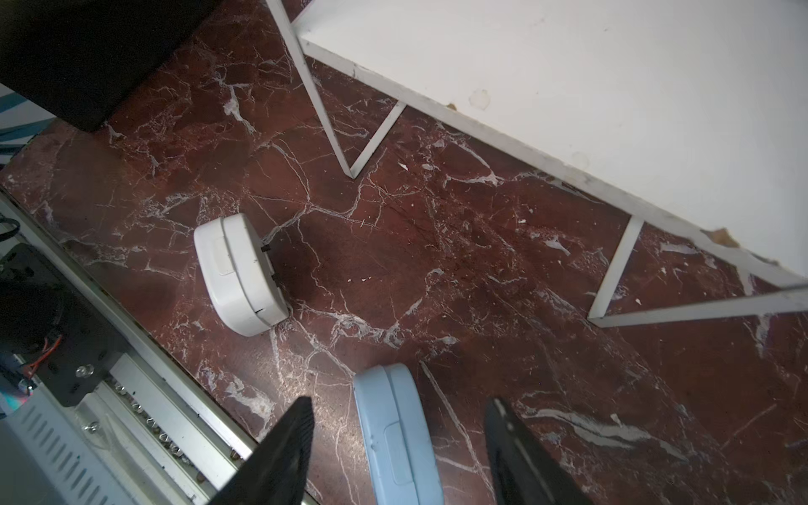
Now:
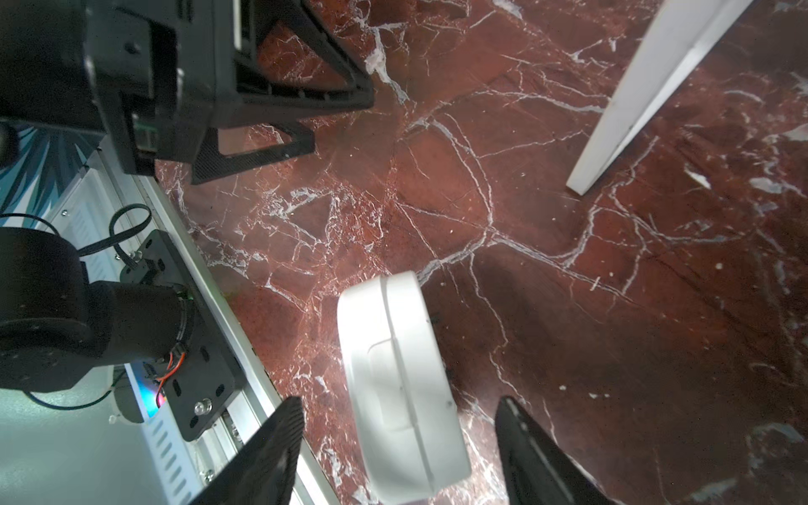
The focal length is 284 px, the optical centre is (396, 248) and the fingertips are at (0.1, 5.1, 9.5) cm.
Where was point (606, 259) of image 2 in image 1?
[367, 210]
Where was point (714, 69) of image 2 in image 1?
[407, 116]
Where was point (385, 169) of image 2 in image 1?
[240, 175]
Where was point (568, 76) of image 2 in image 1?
[346, 118]
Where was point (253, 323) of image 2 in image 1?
[133, 300]
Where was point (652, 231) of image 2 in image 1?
[386, 193]
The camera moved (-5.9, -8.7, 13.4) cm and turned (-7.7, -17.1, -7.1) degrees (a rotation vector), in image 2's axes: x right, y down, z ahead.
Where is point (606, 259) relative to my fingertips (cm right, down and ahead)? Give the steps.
In image 1: (367, 210)
Lens distortion: small
Corrected for the turn = (367, 210) rotated by (7.7, 17.1, 7.1) degrees = (461, 171)
Disparity in x = 461 - 606 = -145 px
Pixels from centre = 461 - 396 = 65 px
Depth = (focal length * move right - pixels from centre * move ahead) / disparity = (284 * (-5.9) - 65 * 13.4) / (-145) = (-1675.6 - 871) / (-145) = -2546.6 / (-145) = 17.6 cm
Right of the camera = (x - centre x) * depth / focal length = (606 - 396) * 17.6 / 284 = 13.0 cm
Down from the camera = (y - centre y) * depth / focal length = (259 - 248) * 17.6 / 284 = 0.7 cm
From the fingertips = (right, down, depth) - fingertips = (13.0, 0.7, 17.6) - (0.1, 5.1, 9.5) = (12.9, -4.4, 8.1) cm
Is that point where the fingertips would close? no
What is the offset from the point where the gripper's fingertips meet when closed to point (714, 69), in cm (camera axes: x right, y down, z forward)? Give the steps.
In image 1: (407, 116)
Lens distortion: small
Corrected for the turn = (407, 116) rotated by (7.7, 17.1, 7.1) degrees = (522, 63)
Disparity in x = 522 - 714 = -192 px
Pixels from centre = 522 - 396 = 126 px
Depth = (focal length * move right - pixels from centre * move ahead) / disparity = (284 * (-5.9) - 126 * 13.4) / (-192) = (-1675.6 - 1688.4) / (-192) = -3364 / (-192) = 17.5 cm
Right of the camera ~ 19.7 cm
Down from the camera ~ -10.3 cm
From the fingertips = (right, down, depth) - fingertips = (19.7, -10.3, 17.5) - (0.1, 5.1, 9.5) = (19.6, -15.4, 8.0) cm
Is that point where the fingertips would close? no
